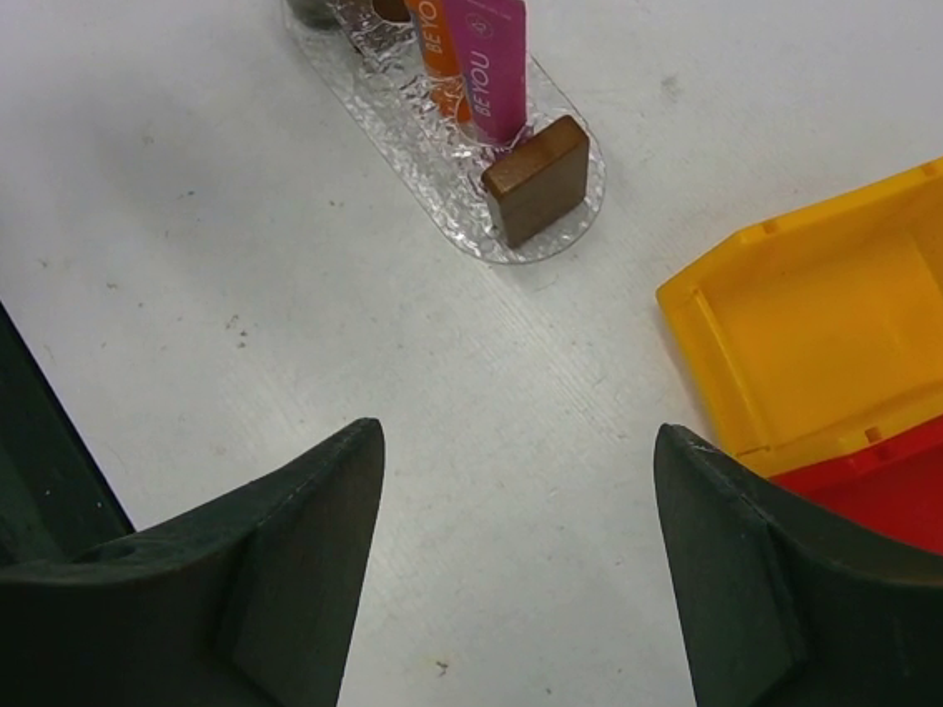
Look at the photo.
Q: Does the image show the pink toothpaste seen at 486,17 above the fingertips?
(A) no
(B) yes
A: (B) yes
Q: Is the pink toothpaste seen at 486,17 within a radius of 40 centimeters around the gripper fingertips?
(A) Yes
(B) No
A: (A) Yes
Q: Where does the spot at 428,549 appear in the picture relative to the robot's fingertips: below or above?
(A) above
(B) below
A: (B) below
